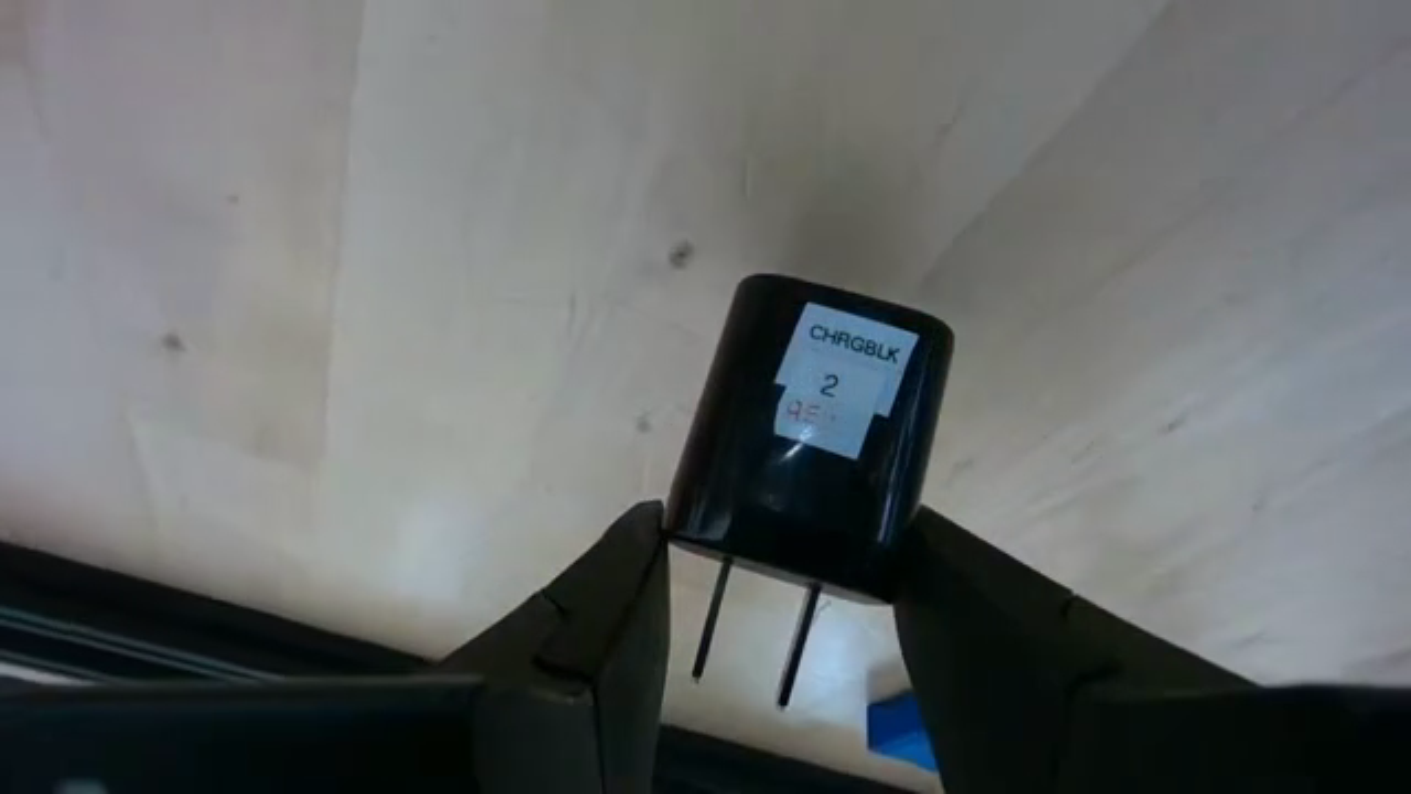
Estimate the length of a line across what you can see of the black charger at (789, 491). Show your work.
Actual size ≈ 3.1 cm
Opposite edges: (681, 462), (906, 524)
Apparent size = sqrt((906 - 681)^2 + (524 - 462)^2) = 233 px
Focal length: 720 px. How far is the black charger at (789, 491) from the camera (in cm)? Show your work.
Distance = focal length * actual size / apparent size = 720 * 3.1 / 233 = 9.6 cm
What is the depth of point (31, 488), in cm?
22.8
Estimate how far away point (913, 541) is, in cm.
9.3
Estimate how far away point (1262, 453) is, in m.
0.155
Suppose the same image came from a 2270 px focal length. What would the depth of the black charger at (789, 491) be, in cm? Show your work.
Distance = focal length * actual size / apparent size = 2270 * 3.1 / 233 = 30.2 cm
